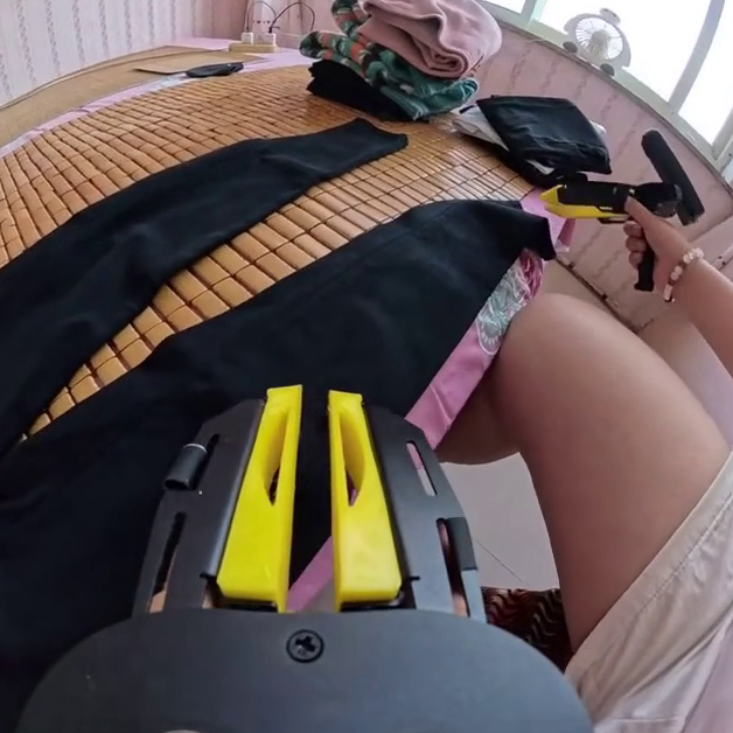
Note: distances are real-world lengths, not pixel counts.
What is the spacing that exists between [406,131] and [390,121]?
0.049 m

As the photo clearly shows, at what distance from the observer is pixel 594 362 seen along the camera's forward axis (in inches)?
10.88

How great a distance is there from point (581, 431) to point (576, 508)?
0.065 metres

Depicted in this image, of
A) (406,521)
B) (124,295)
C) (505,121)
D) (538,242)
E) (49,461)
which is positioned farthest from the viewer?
(505,121)

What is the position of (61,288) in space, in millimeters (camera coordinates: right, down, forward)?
(-275, -78, 212)

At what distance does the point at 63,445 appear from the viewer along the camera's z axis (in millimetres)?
155

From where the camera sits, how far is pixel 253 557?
0.060 meters

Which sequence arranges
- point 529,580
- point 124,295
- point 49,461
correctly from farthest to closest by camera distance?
point 529,580 → point 124,295 → point 49,461

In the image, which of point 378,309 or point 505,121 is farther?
point 505,121

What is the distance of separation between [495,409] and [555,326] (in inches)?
4.41

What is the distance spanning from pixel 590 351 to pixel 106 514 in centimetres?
41.8

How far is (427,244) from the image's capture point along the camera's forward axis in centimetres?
34.5

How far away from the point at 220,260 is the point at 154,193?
12.8cm

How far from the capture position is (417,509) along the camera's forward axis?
0.252 ft

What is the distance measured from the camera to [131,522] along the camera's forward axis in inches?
5.99

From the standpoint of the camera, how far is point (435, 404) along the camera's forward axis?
287 millimetres

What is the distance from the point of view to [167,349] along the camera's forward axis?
21.0cm

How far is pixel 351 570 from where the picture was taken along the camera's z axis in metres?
0.062

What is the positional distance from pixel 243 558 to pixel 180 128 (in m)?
0.653

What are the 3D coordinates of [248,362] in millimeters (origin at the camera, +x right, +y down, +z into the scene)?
(-84, -4, 224)

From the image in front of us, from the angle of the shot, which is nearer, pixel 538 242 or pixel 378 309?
pixel 378 309

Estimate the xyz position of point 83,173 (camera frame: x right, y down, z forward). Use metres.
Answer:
(-0.408, -0.305, 0.323)

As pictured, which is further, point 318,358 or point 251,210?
point 251,210
